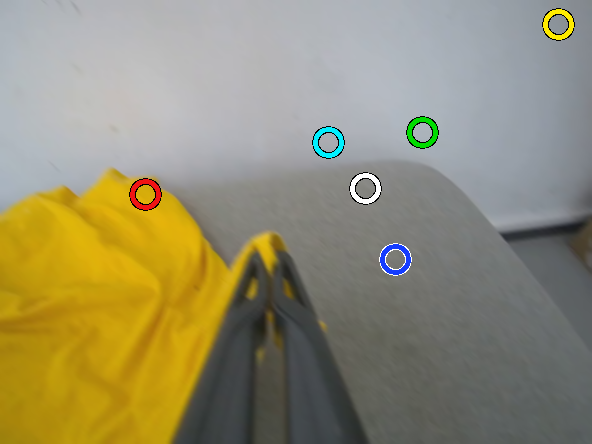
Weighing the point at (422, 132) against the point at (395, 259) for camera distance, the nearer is the point at (395, 259).
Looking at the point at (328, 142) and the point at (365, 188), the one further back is the point at (328, 142).
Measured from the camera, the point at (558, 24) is 0.397 meters away.
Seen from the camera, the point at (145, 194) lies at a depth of 0.328 meters.
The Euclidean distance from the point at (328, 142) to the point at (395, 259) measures 0.253 meters.
